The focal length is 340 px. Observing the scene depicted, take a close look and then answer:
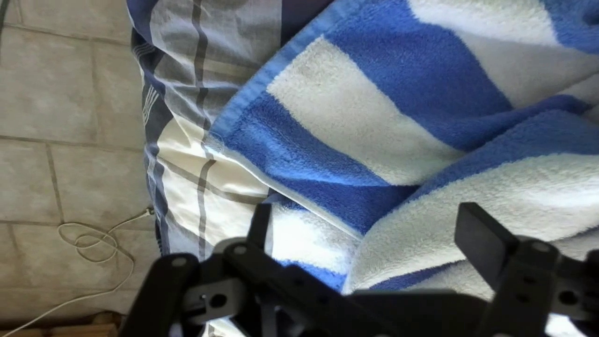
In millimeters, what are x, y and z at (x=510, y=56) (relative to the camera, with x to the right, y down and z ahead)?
(161, -87, 264)

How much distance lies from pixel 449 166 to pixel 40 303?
164.3cm

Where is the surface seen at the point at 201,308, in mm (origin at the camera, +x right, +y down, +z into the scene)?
(-33, 45, 112)

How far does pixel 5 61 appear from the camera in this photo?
2.921 feet

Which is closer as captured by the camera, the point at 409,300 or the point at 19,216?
the point at 409,300

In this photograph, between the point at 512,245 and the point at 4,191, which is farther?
the point at 4,191

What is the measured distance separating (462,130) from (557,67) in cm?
8.1

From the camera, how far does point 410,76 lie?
27.4 centimetres

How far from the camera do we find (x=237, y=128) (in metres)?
0.297

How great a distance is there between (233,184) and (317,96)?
13.6 cm

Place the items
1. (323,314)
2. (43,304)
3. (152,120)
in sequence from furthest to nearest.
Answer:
(43,304) → (152,120) → (323,314)

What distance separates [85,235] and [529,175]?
4.444 feet

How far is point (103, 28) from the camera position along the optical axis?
2.865 ft

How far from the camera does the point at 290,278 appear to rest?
9.2 centimetres

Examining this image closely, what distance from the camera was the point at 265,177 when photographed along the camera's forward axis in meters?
0.302

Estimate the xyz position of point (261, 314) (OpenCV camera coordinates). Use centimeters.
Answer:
(-1.2, 4.1, 9.9)

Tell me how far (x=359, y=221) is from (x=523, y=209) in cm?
12.3

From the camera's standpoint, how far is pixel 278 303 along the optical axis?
0.090m

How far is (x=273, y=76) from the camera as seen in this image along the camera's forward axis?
0.900 ft

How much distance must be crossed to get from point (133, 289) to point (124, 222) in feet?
1.118

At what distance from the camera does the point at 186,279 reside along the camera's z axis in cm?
9.9

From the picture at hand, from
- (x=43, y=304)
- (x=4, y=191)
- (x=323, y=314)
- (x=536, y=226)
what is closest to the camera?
(x=323, y=314)

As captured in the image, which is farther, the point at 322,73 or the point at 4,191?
the point at 4,191
